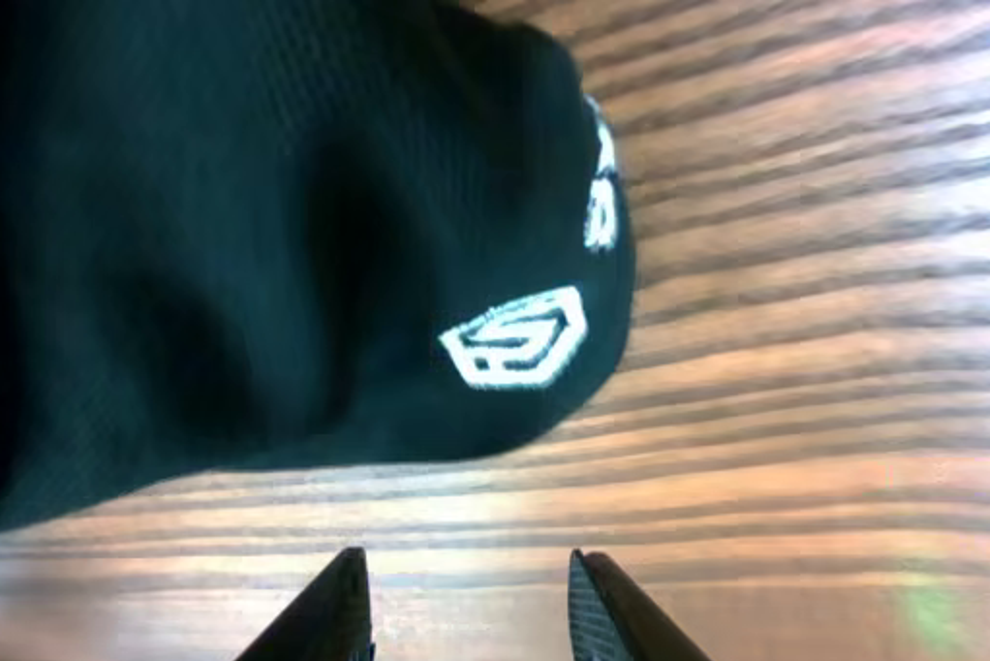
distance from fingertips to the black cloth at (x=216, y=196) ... 7 centimeters.
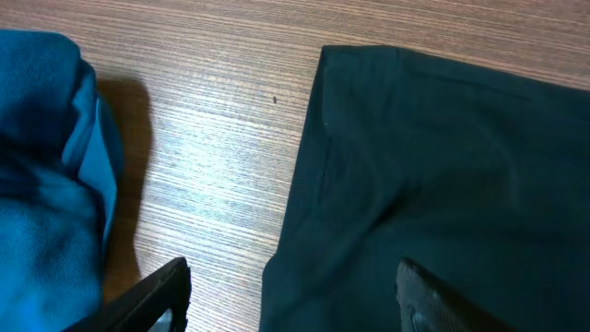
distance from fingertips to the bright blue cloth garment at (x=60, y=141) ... 17 centimeters.
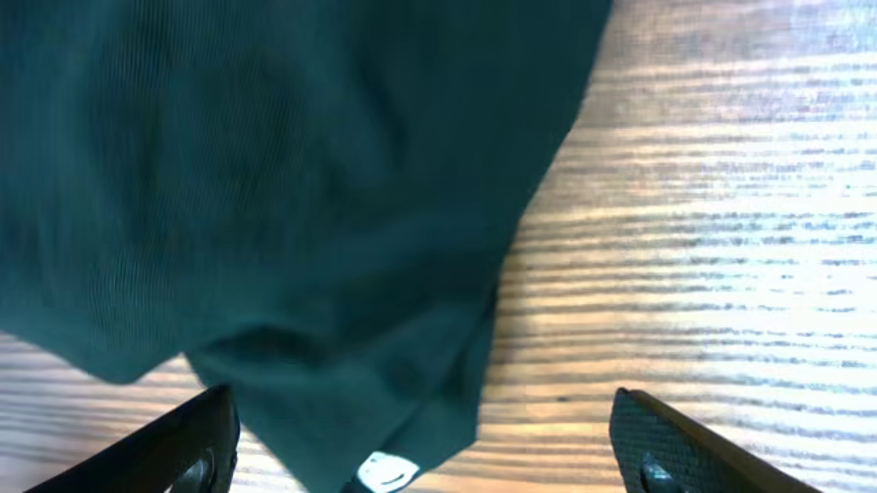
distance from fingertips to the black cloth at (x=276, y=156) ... 7 centimeters.
